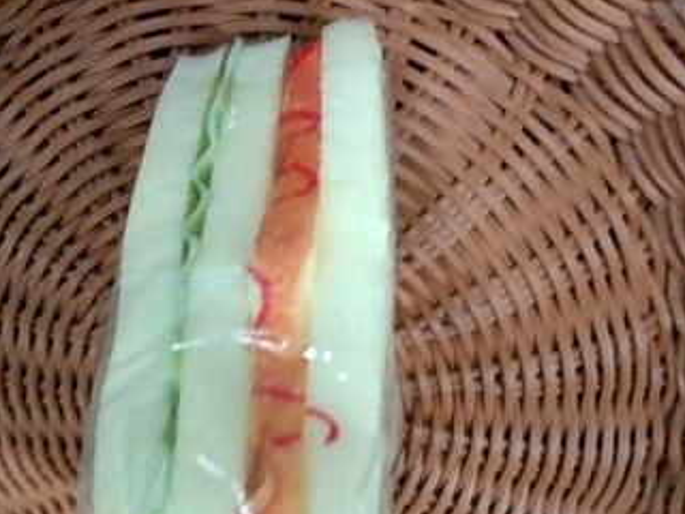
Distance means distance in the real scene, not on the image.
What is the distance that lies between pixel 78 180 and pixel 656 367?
0.501ft

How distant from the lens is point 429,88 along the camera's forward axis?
0.20m

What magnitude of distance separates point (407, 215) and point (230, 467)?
92mm

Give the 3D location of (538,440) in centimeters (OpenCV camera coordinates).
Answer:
(5.0, 4.7, 21.5)

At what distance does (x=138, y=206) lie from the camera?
0.16m

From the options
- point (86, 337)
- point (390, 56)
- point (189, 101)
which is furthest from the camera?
point (86, 337)

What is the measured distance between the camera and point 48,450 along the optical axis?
0.736ft

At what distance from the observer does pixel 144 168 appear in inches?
6.36

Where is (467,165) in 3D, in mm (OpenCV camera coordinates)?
(29, -21, 202)

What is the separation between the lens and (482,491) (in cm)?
22.1

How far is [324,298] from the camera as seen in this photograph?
0.463 ft

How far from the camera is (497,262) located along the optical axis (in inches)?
8.09

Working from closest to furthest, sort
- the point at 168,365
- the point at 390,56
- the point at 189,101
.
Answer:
1. the point at 168,365
2. the point at 189,101
3. the point at 390,56

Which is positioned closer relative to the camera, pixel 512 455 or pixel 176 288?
pixel 176 288

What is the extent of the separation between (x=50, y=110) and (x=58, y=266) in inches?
1.57

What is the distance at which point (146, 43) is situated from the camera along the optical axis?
198mm

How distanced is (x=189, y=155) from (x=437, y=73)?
0.221 ft

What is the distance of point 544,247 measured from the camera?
20.5 cm

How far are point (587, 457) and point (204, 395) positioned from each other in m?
0.12

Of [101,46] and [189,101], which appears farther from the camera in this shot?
[101,46]

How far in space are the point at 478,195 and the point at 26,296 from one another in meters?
0.12

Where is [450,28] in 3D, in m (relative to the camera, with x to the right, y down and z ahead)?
(0.024, -0.052, 0.197)
